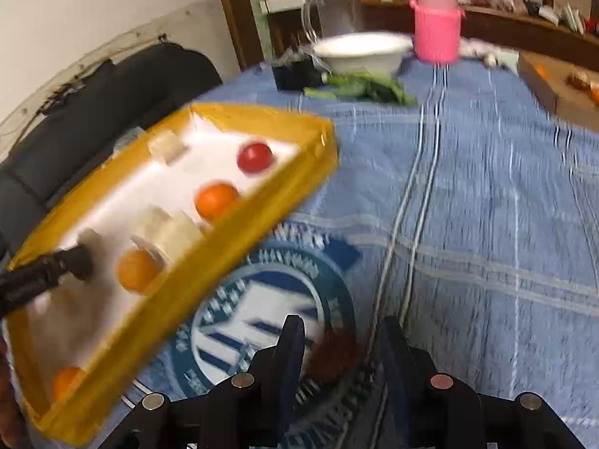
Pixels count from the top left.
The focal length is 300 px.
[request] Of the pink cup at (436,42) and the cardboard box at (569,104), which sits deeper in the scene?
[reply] The pink cup is the farther one.
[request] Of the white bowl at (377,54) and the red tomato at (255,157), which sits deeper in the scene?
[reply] The white bowl is the farther one.
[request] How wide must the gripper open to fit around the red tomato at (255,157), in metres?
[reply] 0.033 metres or so.
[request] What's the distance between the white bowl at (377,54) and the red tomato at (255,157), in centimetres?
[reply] That's roughly 22.9 centimetres.
